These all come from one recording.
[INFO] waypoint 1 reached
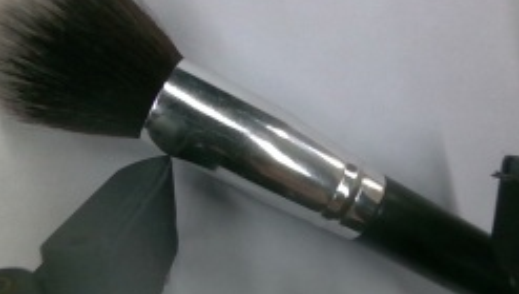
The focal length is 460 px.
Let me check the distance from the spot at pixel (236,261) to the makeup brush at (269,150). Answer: approx. 3.1 cm
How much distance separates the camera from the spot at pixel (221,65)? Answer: approx. 11.0 cm
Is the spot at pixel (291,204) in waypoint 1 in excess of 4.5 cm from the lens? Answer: yep
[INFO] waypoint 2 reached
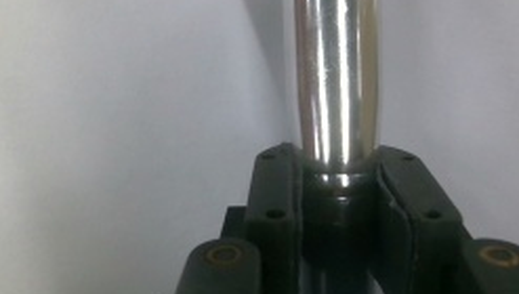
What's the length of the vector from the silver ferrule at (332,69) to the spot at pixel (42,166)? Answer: approx. 8.9 cm
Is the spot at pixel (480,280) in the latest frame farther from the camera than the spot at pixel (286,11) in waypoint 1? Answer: nope
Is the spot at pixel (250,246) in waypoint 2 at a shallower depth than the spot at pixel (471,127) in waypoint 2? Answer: yep
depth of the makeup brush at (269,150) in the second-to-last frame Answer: approx. 9.8 cm
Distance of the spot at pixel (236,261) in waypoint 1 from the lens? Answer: approx. 11.0 cm
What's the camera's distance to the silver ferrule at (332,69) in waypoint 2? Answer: approx. 8.1 cm
